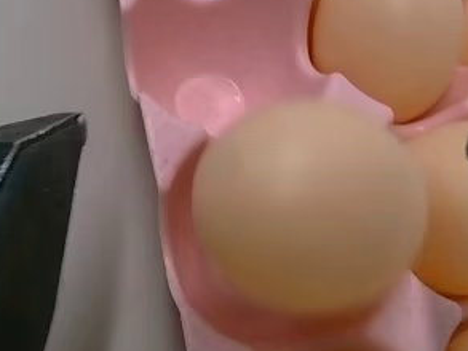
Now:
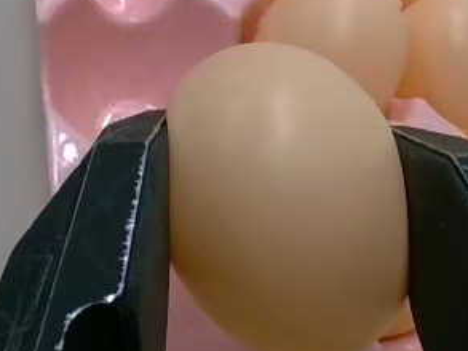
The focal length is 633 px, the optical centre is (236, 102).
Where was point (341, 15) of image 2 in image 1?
out of view
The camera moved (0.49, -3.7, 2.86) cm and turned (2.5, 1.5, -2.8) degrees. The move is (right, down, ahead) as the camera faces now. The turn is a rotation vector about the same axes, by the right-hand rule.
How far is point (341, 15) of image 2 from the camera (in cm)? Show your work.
In image 1: out of view, so can't triangulate
Estimated depth ≈ 14.8 cm
